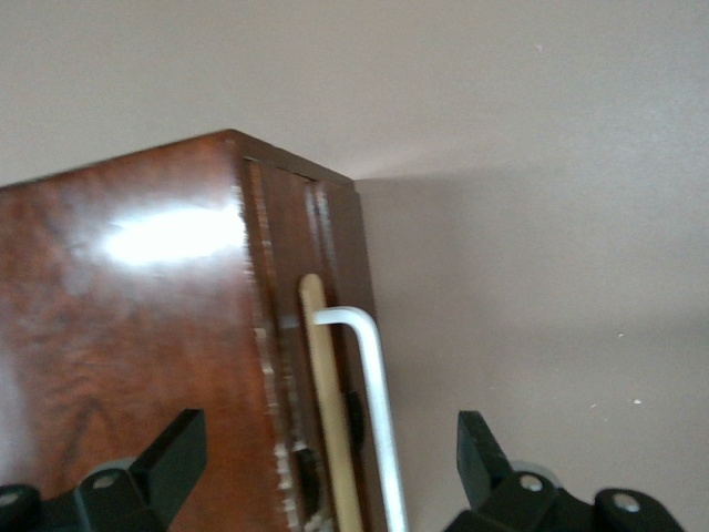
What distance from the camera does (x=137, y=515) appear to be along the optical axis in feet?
0.279

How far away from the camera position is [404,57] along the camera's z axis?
1.190 feet

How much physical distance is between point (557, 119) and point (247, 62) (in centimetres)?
27.9

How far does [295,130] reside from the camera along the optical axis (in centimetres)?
39.3

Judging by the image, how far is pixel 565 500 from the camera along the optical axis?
0.103 m

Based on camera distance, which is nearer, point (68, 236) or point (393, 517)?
point (68, 236)

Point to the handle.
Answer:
(372, 410)

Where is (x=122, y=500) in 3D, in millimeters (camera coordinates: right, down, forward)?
(-54, 52, 97)

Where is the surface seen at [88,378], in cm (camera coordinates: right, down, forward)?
(-13.5, 5.4, 21.2)

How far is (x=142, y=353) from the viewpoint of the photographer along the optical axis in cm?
20.2

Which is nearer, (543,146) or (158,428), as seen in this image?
(158,428)

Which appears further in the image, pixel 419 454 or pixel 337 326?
pixel 419 454

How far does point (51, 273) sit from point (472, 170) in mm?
300

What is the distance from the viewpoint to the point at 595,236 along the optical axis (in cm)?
33.8

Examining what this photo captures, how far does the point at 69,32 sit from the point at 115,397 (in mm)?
433

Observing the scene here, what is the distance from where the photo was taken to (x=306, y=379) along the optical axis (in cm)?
21.7

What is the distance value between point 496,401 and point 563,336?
79mm

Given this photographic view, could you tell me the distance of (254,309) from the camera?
18.4 centimetres
